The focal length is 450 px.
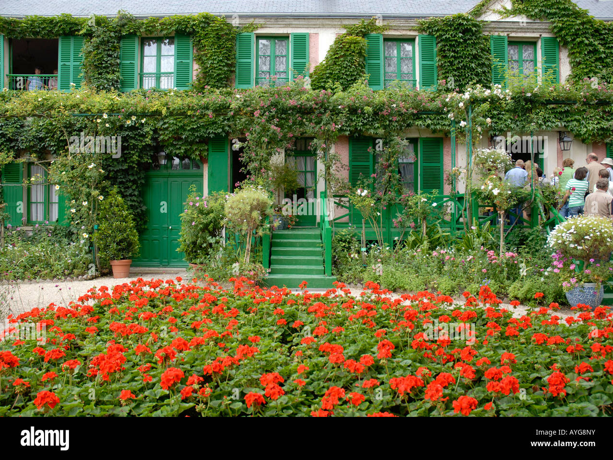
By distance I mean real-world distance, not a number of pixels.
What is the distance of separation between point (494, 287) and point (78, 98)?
9.33 m

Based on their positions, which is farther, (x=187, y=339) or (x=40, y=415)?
(x=187, y=339)

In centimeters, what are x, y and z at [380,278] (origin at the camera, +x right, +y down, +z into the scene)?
(125, 81, 757)

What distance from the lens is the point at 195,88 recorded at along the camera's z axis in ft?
36.0

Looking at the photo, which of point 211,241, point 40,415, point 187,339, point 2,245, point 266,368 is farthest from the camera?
point 2,245

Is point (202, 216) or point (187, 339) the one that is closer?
point (187, 339)

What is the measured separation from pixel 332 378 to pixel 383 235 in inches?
276

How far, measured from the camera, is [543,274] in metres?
6.95

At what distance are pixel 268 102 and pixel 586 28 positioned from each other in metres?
8.12

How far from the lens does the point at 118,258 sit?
9.57m

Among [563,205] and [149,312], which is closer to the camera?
[149,312]

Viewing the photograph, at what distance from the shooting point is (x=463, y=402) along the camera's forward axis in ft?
7.13

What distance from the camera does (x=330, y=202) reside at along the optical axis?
10.2 meters

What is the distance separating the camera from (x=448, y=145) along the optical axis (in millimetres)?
11192

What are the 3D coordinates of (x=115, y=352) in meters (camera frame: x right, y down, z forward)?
(-1.19, 0.76, 2.81)

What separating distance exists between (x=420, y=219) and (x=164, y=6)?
28.8ft

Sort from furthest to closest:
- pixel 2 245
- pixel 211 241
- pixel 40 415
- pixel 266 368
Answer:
pixel 2 245 → pixel 211 241 → pixel 266 368 → pixel 40 415

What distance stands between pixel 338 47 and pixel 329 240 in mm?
5388

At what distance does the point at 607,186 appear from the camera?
7.33m

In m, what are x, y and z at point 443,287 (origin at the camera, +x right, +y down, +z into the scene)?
(2.08, 0.87, 6.84)

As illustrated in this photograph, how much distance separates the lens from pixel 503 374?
8.59ft

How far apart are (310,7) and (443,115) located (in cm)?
458

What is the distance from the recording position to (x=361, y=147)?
36.0 ft
